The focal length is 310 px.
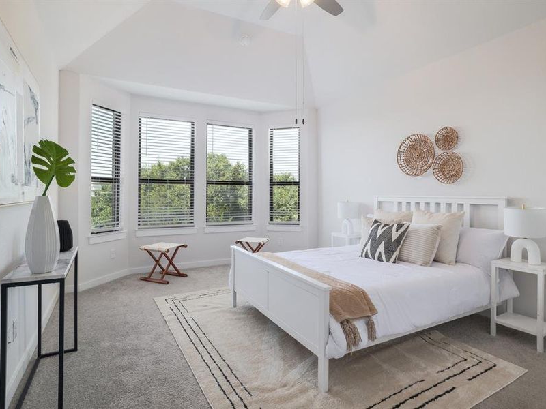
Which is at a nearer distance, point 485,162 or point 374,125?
point 485,162

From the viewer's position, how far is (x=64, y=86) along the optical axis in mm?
3792

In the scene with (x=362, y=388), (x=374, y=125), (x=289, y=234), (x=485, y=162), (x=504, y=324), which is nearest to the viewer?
(x=362, y=388)

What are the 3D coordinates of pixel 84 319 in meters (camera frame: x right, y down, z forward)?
(-1.80, 1.10, 3.03)

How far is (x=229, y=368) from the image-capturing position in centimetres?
218

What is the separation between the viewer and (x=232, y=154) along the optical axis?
5.52 m

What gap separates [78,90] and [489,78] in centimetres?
457

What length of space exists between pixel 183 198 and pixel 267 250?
1.70 m

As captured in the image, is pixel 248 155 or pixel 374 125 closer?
pixel 374 125

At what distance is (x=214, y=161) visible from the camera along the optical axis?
17.6ft

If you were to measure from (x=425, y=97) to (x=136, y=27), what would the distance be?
11.5 ft

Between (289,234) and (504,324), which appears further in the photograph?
(289,234)

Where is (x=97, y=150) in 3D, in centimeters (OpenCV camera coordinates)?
(-236, -72, 425)

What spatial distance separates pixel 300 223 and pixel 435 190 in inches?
94.9

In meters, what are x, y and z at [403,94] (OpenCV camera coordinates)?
(1.64, -1.39, 3.95)

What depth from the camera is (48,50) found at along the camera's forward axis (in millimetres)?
3103

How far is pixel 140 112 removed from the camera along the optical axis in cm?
479

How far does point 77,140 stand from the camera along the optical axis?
12.8ft

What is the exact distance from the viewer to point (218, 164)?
17.7 feet

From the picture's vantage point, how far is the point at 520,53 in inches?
112

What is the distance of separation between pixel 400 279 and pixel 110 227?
3.87m

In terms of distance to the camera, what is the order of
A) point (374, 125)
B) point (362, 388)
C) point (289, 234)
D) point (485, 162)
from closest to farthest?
point (362, 388) < point (485, 162) < point (374, 125) < point (289, 234)

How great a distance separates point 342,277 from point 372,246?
0.79 meters
